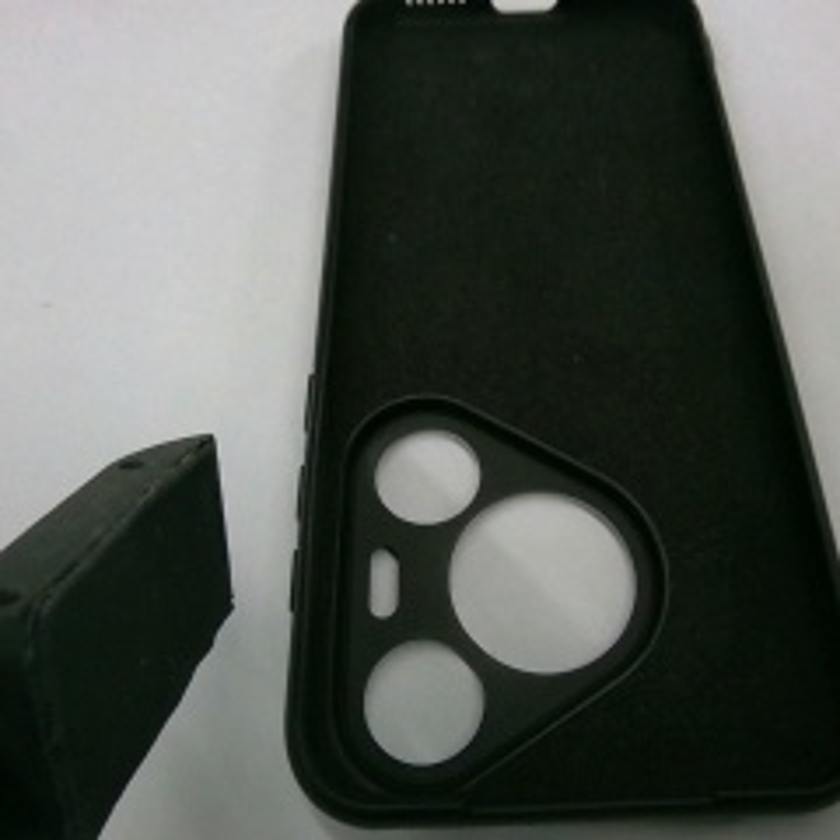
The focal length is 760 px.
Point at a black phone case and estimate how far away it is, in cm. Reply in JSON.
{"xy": [547, 323], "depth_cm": 13.8}
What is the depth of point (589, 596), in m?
0.117
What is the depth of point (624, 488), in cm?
12.4
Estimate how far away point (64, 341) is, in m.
0.140
